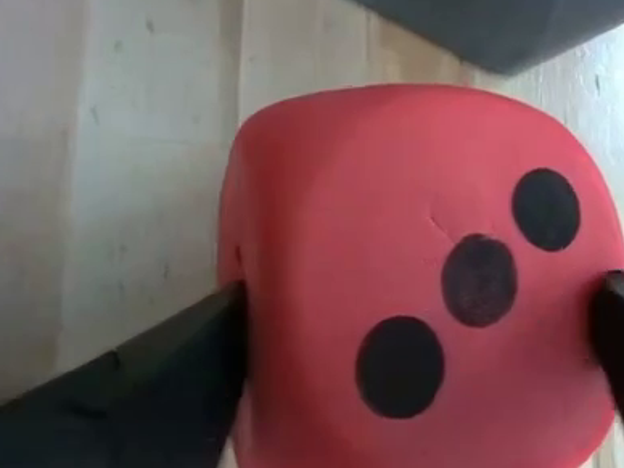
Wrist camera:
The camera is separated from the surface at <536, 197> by 9.2 centimetres.
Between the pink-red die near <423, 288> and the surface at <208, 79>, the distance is 10.8 centimetres.
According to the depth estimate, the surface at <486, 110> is 9.2 centimetres from the camera.
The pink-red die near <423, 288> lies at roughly 8.6 centimetres from the camera.
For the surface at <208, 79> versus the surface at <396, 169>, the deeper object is the surface at <208, 79>.
